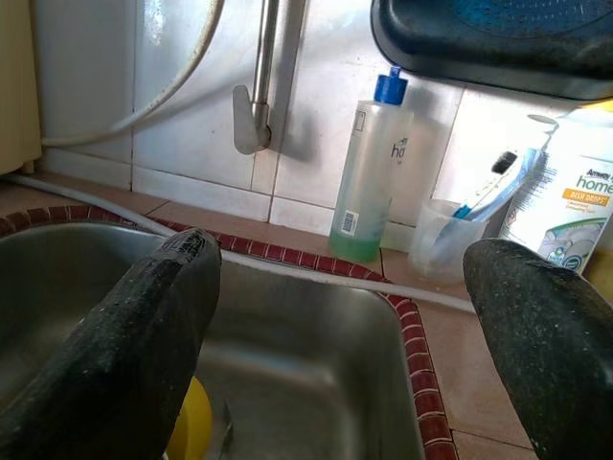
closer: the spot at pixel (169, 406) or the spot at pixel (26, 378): spot at pixel (169, 406)
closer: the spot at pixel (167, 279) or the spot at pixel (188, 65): spot at pixel (167, 279)
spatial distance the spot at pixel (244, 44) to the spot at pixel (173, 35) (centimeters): 8.6
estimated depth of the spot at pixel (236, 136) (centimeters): 40.0
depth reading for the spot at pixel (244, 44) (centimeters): 44.1
